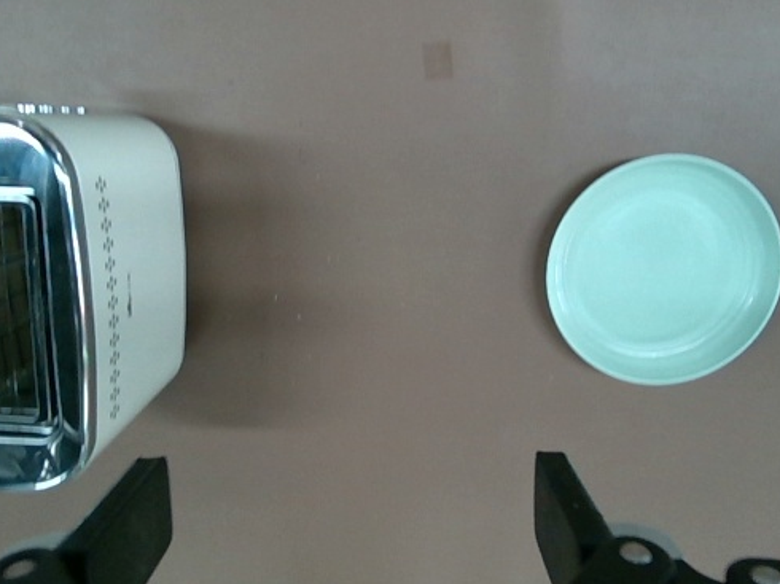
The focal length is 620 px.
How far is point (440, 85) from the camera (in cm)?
52.1
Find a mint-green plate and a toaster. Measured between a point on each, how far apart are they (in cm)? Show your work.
Mint-green plate: at (667, 256), depth ≈ 53.2 cm
Toaster: at (34, 225), depth ≈ 36.7 cm
Difference across the image ≈ 45.3 cm
Depth difference = 53.2 − 36.7 = 16.5 cm
Straight-line distance = √(difference across the image² + depth difference²) = √(45.3² + 16.5²) = 48.2 cm
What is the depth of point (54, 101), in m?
0.54
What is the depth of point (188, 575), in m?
0.62
